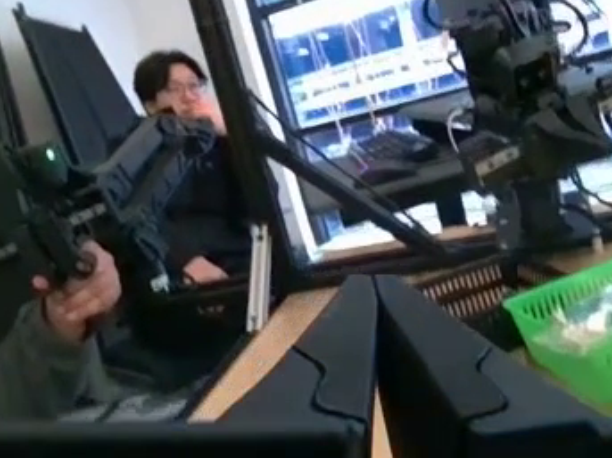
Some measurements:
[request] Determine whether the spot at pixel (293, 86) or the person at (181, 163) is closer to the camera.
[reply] The person at (181, 163)
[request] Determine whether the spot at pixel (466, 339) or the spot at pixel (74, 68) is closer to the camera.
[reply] The spot at pixel (466, 339)
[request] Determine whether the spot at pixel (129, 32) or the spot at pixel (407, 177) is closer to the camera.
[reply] The spot at pixel (407, 177)
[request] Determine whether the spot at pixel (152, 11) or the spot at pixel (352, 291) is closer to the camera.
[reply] The spot at pixel (352, 291)
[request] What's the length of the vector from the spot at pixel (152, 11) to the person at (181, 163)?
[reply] 2.91 metres
